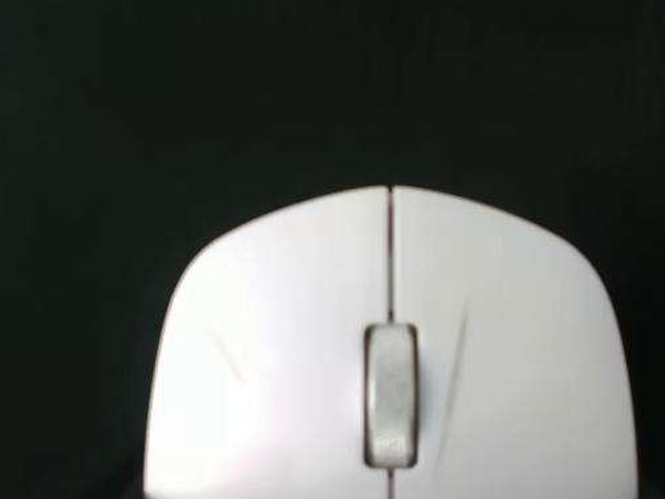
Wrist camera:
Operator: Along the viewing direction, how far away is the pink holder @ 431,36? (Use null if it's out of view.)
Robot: null
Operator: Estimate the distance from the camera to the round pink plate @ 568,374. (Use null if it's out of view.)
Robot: null
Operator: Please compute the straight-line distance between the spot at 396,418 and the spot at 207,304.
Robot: It's about 27mm.
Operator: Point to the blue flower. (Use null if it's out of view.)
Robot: null
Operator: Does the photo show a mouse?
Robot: Yes
